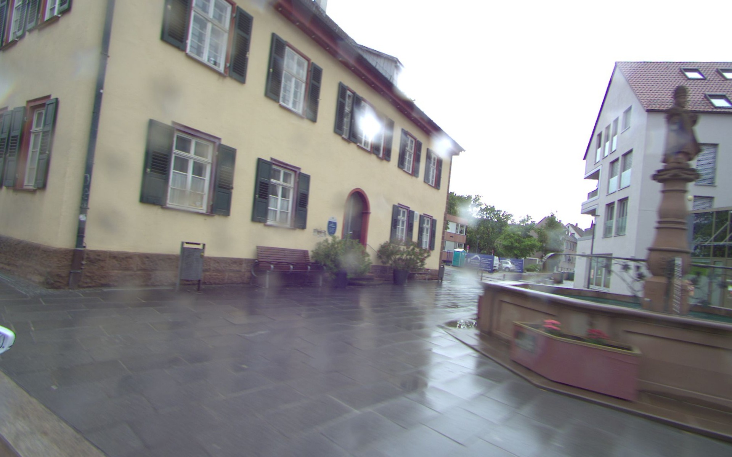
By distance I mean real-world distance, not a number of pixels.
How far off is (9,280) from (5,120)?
134 inches

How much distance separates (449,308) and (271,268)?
4.68 meters

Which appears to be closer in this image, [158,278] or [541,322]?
[541,322]

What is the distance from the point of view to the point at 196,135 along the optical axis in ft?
26.3

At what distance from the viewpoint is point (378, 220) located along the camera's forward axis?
14.6 m

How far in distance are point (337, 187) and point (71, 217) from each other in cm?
731

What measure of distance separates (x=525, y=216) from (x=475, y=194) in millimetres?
15532

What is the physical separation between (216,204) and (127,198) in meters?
1.83

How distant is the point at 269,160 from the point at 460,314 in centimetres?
613

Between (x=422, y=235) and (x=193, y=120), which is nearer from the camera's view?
(x=193, y=120)

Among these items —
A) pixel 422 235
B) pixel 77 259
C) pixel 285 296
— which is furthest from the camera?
pixel 422 235

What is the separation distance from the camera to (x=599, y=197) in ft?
92.2

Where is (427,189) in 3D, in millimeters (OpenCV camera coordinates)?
(2930, -2305, 18321)

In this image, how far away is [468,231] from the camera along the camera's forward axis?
75.1 meters

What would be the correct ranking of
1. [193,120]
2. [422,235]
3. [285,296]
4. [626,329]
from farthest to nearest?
[422,235]
[285,296]
[193,120]
[626,329]

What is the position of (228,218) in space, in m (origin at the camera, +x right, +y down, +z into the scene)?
(-3.24, -0.46, 8.78)

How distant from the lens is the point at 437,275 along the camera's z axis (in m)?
20.0

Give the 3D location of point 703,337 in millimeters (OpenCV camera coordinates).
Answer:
(3833, 1088, 4286)

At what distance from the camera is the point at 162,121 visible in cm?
738

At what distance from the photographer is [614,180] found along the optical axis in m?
26.5

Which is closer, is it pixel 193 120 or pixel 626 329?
pixel 626 329

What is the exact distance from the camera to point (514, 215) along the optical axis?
69083mm

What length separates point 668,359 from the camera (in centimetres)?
443
